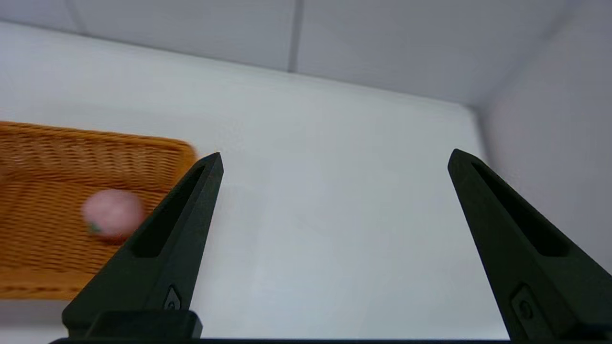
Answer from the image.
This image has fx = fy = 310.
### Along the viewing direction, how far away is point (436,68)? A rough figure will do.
Its depth is about 58 cm.

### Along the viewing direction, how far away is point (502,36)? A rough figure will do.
Its depth is about 51 cm.

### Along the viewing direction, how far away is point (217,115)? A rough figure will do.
Its depth is about 56 cm.

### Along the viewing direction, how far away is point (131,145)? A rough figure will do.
Its depth is about 40 cm.

